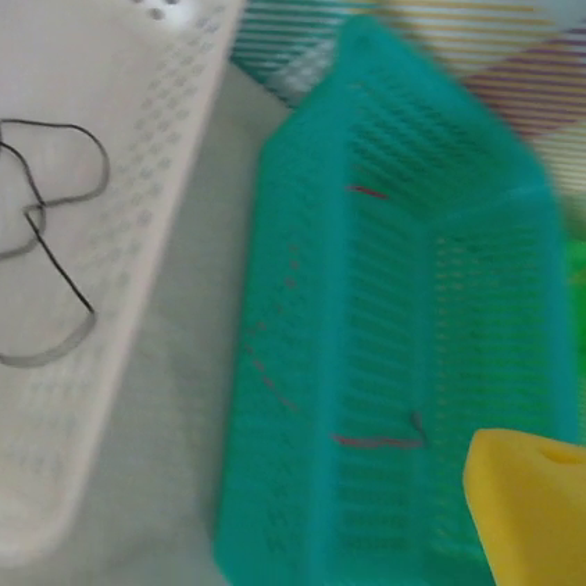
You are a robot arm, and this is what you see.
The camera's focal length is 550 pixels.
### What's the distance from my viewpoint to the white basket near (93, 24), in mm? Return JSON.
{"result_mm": 315}

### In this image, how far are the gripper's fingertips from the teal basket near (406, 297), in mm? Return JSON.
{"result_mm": 395}

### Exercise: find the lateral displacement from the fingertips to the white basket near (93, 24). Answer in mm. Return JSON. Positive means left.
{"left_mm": 70}

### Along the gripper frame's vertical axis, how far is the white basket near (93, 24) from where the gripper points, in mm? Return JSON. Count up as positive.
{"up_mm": 54}

